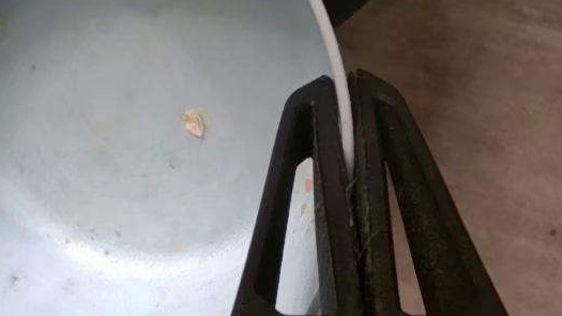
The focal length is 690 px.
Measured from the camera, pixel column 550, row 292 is thirty-five inches away.
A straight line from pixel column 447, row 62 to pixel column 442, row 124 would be five inches long.
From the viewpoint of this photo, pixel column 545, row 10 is forty-seven inches away.
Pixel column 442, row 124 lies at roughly forty-two inches from the camera.
